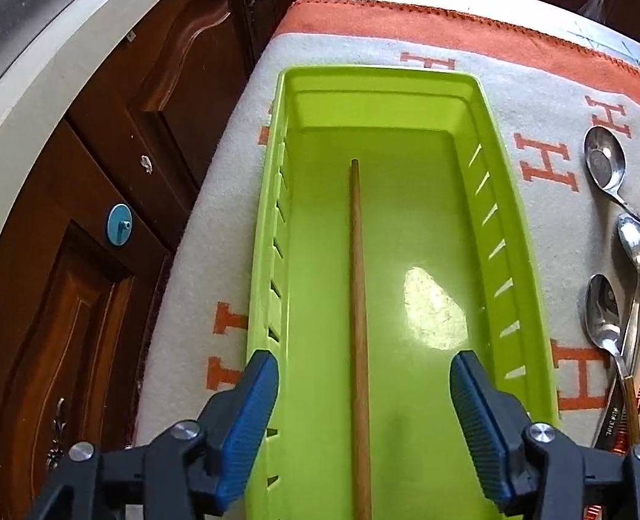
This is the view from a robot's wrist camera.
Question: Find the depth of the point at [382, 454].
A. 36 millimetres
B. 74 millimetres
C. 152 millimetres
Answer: C.

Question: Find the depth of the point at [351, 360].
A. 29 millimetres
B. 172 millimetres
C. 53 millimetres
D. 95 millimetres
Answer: B.

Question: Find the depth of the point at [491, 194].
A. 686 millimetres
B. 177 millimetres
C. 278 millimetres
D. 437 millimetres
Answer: B.

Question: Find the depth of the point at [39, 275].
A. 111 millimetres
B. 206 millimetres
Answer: B.

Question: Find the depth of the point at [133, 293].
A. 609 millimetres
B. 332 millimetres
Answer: B.

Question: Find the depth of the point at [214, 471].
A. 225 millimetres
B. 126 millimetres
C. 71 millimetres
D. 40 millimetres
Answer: C.

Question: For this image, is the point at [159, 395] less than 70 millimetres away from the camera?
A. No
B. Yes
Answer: A.

